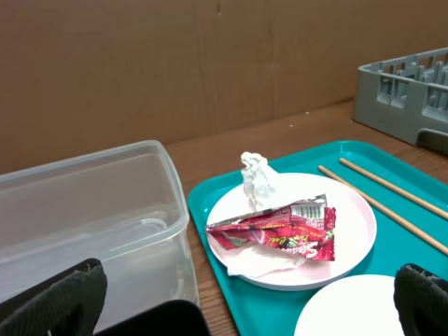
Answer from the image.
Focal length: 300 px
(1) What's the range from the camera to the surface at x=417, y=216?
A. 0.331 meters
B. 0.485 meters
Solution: A.
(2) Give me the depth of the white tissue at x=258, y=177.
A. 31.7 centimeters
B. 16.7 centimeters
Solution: A.
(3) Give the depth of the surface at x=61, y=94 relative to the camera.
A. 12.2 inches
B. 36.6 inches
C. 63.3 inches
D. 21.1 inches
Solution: D.
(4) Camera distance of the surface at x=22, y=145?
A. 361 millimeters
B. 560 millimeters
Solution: B.
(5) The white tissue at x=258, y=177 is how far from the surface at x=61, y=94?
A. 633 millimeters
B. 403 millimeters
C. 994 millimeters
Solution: B.
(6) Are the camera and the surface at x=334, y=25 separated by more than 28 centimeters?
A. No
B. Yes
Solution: B.
